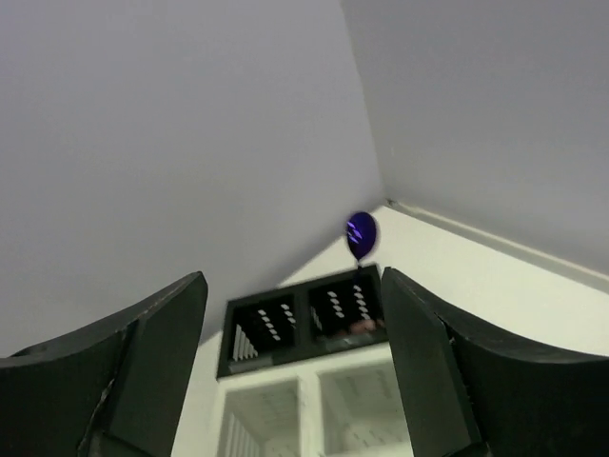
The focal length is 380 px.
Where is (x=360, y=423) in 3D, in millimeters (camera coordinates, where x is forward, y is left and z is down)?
(393, -57, 202)

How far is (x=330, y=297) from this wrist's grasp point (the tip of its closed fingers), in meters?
0.293

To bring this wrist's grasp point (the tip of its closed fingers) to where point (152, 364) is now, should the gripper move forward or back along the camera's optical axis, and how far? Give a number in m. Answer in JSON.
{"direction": "back", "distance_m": 0.051}

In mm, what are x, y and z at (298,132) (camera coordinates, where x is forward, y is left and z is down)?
(590, 13, -155)

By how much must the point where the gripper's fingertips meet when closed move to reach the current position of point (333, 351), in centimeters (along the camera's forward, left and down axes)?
(20.4, -3.1, 9.4)

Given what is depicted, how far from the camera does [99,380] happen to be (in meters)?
0.074

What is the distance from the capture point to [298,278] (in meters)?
0.637

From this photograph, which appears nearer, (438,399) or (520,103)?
(438,399)

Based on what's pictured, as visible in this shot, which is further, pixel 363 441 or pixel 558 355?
pixel 363 441

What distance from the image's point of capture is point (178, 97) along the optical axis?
470mm

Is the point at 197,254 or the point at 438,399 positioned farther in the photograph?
the point at 197,254

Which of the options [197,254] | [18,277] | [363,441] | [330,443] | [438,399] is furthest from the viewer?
[197,254]

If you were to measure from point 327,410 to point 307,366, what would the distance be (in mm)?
44

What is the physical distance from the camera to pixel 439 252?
594 millimetres

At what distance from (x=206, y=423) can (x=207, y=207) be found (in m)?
0.289

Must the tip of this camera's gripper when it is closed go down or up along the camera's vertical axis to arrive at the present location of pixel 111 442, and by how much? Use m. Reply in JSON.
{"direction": "down", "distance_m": 0.025}

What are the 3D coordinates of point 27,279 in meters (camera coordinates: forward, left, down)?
(0.437, 0.329, 0.056)

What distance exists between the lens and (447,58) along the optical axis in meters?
0.493

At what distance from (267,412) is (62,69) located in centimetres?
41.3

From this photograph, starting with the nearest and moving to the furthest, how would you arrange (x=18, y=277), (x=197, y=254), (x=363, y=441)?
1. (x=363, y=441)
2. (x=18, y=277)
3. (x=197, y=254)

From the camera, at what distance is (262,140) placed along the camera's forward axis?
558mm

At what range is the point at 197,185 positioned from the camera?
20.56 inches

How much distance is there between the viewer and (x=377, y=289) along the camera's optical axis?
1.315ft

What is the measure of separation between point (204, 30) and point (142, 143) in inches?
6.25

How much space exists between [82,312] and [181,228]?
16.6 centimetres

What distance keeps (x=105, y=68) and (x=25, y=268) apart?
0.248 m

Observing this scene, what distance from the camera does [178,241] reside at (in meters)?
0.533
